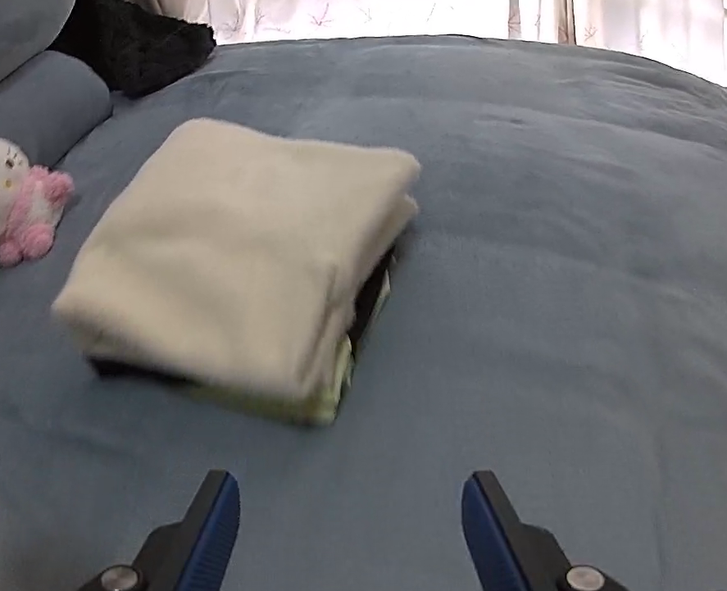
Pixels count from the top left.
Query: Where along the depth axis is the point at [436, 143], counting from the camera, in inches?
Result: 26.9
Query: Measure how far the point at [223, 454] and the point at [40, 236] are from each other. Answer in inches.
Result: 18.9
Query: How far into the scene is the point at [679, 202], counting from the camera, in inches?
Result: 22.4
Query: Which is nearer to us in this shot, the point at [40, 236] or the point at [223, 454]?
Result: point at [223, 454]
